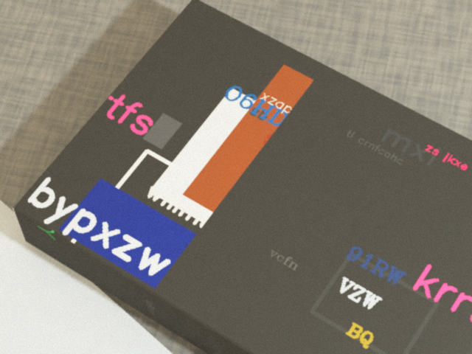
**what depth is the point at <88, 106> at
Report lengths in cm. Digits only.**
61.8

**Say the depth of the point at <296, 12>. Report lengths in cm. Digits only.**
64.7

**i need the depth for the point at <401, 228>
Report lengths in cm. Digits only.**
54.0

**If I'm looking through this camera, how far away is the point at <439, 340>? Report lengths in cm. Digits only.**
51.2

**If I'm looking through this camera, how far away is the point at <360, 175>? Report lengths in cm. Digits only.**
55.4

**Check whether the distance from the camera to the point at <456, 169> is below 30 cm.**
No

